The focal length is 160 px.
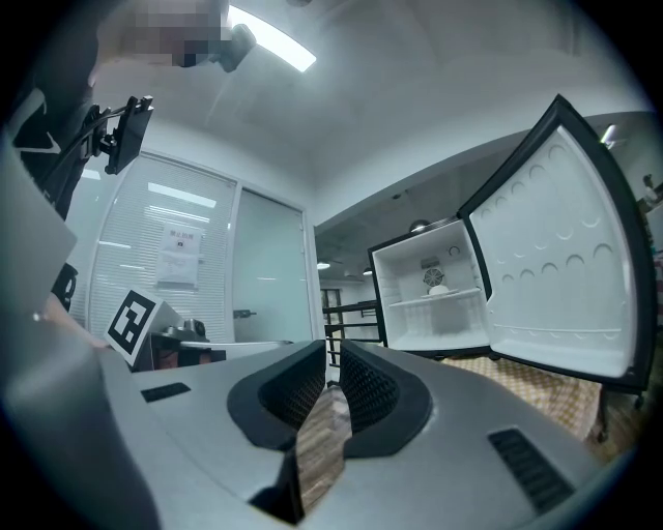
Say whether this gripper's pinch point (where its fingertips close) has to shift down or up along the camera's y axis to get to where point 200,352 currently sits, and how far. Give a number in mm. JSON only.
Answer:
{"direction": "down", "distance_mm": 20}

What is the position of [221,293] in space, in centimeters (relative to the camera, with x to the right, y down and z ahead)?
(-89.9, 23.8, 113.5)

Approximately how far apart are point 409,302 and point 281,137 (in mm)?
3044

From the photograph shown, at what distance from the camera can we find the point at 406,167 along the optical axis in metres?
1.423

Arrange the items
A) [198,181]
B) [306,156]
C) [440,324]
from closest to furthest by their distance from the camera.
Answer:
[440,324] → [198,181] → [306,156]

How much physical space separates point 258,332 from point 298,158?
2643 mm

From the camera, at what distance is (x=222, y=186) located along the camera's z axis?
1328mm

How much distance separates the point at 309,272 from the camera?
1.911 meters

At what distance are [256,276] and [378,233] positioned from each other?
10.814 ft

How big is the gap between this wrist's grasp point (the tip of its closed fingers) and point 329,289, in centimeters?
427.8

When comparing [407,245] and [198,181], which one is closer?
[407,245]

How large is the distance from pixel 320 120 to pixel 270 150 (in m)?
0.944

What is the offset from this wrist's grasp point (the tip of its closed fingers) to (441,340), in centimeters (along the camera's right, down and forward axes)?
(43.6, 23.7, 38.8)

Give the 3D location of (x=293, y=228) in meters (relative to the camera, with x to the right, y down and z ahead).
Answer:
(-0.463, -0.464, 1.938)

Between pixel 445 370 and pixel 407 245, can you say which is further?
pixel 407 245

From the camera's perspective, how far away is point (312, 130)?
2137mm

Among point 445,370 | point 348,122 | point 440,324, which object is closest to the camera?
point 445,370

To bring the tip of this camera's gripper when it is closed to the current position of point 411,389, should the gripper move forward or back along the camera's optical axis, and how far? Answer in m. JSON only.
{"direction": "back", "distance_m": 0.056}

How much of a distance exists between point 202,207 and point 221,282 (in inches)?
27.88

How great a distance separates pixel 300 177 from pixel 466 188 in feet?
10.349

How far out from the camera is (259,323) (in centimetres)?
133.2

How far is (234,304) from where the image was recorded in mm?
1214

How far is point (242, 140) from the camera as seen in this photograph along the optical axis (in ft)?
5.326

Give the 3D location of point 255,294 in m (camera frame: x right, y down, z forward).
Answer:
(-0.703, 0.281, 1.382)

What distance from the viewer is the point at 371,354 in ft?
0.271

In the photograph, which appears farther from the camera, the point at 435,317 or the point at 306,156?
the point at 306,156

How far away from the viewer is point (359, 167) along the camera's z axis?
1851mm
